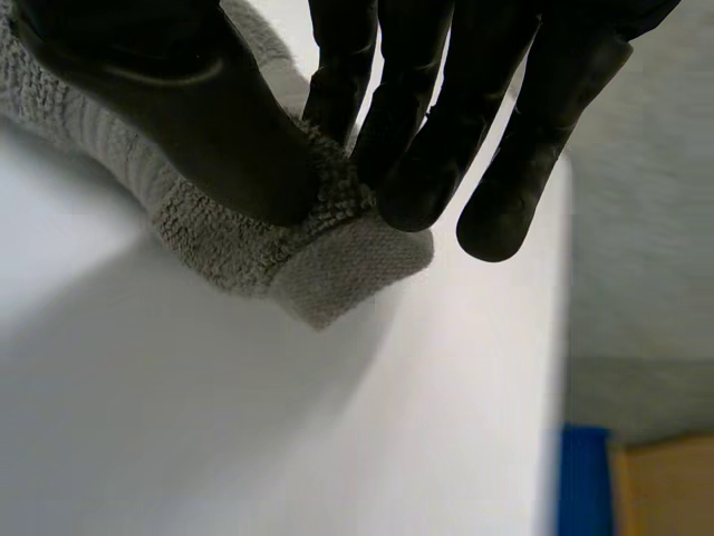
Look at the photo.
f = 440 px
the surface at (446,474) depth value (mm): 239
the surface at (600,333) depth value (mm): 764
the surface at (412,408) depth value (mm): 238
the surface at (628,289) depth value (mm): 701
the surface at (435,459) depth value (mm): 237
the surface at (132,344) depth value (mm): 159
